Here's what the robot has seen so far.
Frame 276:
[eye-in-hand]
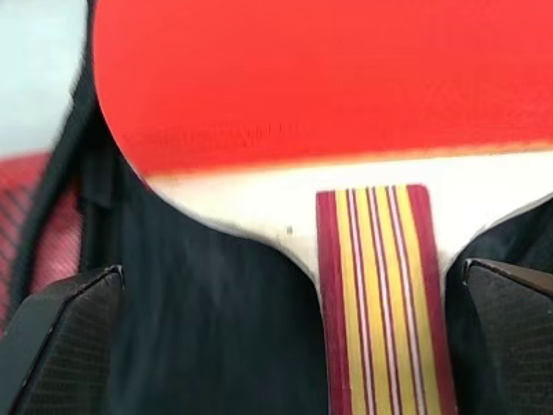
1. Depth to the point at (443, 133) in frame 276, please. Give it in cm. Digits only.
13.8
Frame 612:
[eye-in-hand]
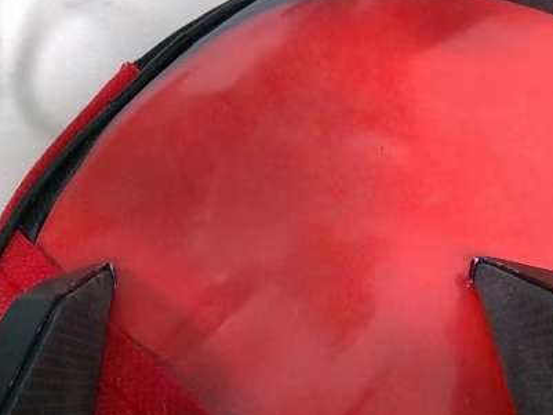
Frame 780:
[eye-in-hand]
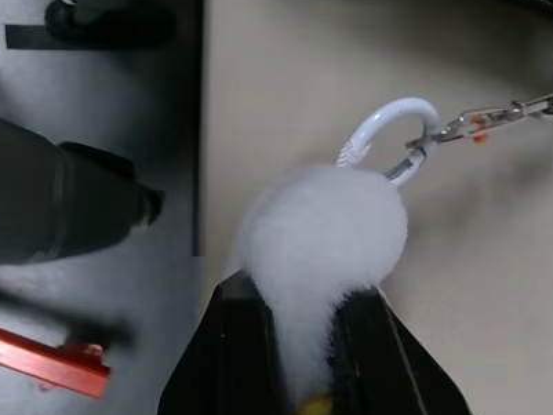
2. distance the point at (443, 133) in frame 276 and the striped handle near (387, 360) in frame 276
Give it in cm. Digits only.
5.8
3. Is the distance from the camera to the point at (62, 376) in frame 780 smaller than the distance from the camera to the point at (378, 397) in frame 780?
no
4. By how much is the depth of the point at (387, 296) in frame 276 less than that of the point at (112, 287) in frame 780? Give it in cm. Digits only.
67.3
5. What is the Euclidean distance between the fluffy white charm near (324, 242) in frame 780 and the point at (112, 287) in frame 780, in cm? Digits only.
76.8
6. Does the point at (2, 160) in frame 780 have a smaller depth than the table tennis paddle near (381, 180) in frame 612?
no
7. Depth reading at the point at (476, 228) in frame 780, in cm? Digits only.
13.7
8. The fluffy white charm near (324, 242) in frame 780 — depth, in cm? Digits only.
7.8
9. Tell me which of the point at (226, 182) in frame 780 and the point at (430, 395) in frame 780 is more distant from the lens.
point at (226, 182) in frame 780
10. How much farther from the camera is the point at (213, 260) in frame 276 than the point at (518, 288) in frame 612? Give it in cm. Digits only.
6.1
